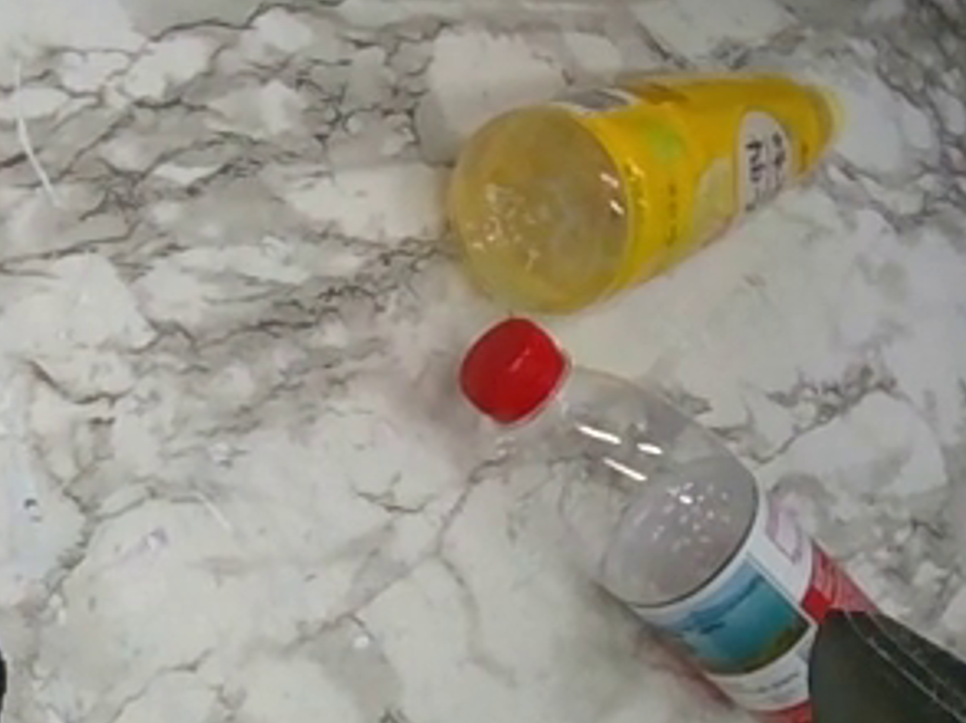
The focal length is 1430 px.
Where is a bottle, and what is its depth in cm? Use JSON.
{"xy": [694, 547], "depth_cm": 47.3}
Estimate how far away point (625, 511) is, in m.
0.498
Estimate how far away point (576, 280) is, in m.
0.461
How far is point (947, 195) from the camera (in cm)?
73.0
